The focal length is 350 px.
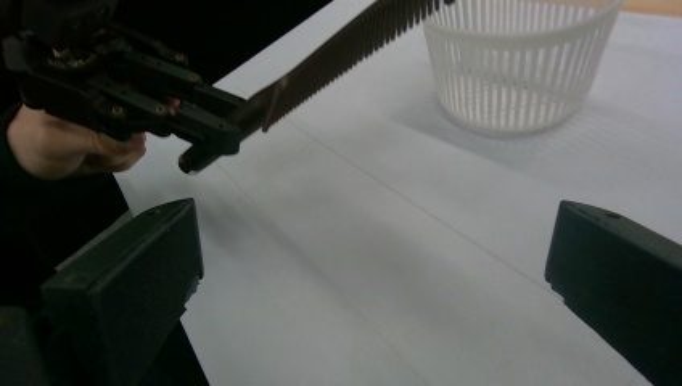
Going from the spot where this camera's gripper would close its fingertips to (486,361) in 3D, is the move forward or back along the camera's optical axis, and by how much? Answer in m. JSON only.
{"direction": "forward", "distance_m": 0.088}

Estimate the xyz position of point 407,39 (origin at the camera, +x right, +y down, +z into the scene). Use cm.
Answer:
(8.5, -19.3, 44.0)

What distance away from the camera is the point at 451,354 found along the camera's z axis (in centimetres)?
20.8

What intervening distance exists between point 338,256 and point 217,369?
0.117 meters

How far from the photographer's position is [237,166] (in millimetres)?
386

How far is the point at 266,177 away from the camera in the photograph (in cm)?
36.0

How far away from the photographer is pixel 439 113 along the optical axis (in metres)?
0.339

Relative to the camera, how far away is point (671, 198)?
0.224 m

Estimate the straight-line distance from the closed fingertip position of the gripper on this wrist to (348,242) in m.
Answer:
0.171

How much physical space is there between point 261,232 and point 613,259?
27.4 cm

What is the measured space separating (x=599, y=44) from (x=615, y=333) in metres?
0.239

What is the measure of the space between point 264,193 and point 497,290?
0.222 meters

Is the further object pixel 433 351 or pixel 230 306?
pixel 230 306

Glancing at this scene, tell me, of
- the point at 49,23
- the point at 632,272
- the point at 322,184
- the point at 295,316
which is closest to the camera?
the point at 632,272

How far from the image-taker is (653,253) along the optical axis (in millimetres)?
66

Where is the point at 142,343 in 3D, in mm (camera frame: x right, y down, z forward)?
(-37, 28, 64)

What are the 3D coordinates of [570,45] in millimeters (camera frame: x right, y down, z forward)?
(148, -95, 224)

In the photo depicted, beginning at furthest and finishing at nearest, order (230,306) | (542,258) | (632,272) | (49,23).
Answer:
(230,306) > (542,258) > (49,23) > (632,272)

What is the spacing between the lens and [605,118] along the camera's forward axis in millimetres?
277

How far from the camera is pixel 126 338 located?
60 millimetres

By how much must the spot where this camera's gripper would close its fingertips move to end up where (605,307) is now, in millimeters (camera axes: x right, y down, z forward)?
(50, 19, -36)

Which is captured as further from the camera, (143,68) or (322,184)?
(322,184)

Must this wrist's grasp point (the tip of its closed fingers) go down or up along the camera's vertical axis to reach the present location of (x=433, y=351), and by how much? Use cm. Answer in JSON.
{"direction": "down", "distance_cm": 9.0}

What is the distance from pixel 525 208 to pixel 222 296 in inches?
9.57

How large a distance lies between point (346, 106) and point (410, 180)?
13.7cm

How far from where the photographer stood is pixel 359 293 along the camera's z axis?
25.0 centimetres
